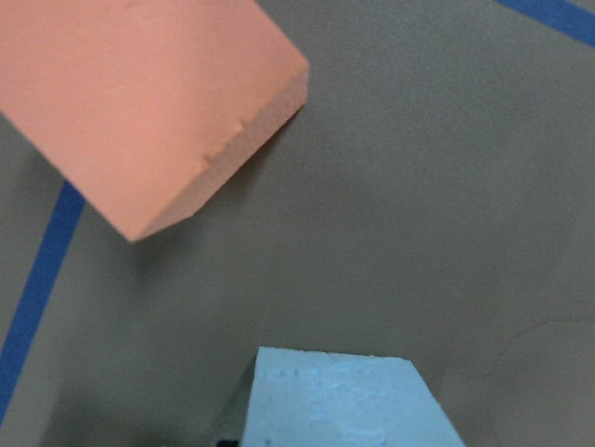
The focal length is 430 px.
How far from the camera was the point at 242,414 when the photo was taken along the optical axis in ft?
0.557

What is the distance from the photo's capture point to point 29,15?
0.094 meters

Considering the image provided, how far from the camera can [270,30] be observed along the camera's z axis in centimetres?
9.4

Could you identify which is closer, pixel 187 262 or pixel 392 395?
pixel 392 395

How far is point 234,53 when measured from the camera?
9.4 centimetres

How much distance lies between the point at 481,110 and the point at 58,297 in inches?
6.80

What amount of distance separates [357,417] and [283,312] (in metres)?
0.054

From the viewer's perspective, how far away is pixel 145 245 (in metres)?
0.162

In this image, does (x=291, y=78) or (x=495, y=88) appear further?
(x=495, y=88)

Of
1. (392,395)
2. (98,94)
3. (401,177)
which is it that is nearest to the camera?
(98,94)

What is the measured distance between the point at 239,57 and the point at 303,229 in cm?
7.8

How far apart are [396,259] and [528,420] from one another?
0.279 ft

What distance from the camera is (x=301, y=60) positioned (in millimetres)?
95

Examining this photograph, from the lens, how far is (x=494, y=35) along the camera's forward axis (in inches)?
5.96

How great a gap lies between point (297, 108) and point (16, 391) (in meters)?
0.155

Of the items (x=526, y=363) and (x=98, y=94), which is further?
(x=526, y=363)

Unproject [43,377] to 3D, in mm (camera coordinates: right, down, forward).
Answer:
(-100, 61, 168)

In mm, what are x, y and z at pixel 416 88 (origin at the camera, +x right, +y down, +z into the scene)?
(42, -48, 154)

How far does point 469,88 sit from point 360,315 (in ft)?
0.303

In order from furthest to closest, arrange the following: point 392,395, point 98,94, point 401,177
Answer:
point 401,177, point 392,395, point 98,94

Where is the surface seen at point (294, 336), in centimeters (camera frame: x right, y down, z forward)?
(-0.1, 4.4, 16.6)

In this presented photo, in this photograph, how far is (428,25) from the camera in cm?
15.1

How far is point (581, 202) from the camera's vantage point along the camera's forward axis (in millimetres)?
159
